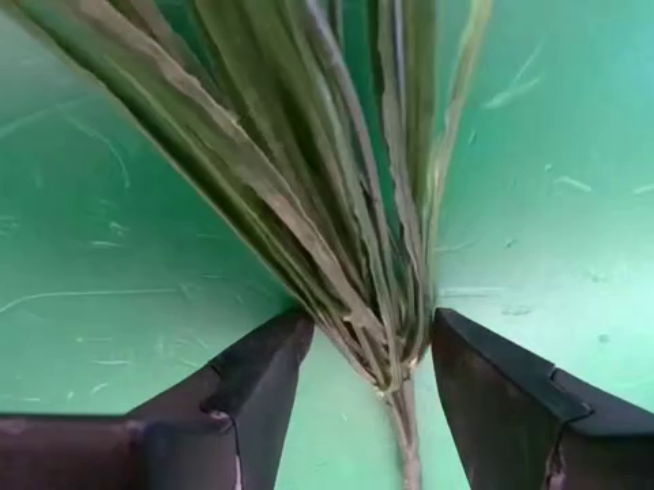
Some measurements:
| camera-to-spot at pixel [480, 249] distance | 3.7in |
| estimated depth of the spot at pixel [74, 180] | 3.1in |
| distance camera to the spot at pixel [587, 121] | 3.3in |
